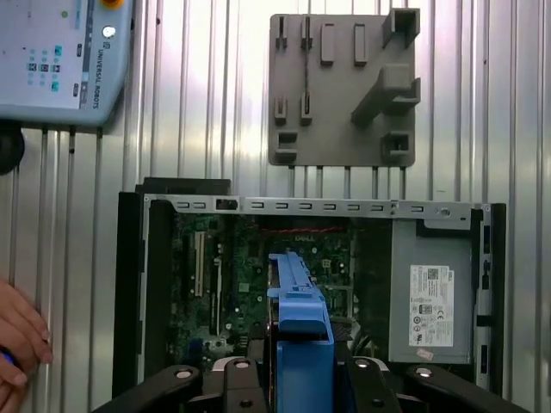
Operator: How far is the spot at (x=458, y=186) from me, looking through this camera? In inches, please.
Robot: The spot at (x=458, y=186) sits about 19.3 inches away.
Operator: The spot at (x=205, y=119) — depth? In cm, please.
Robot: I'd say 49.4 centimetres.
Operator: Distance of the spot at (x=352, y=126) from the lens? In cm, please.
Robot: Somewhere near 48.5 centimetres.
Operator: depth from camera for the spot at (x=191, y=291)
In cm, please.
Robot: I'd say 45.5 centimetres.
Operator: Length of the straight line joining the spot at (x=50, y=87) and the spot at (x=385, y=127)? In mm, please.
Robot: Roughly 468 millimetres in a straight line.
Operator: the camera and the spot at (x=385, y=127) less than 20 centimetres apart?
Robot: No.
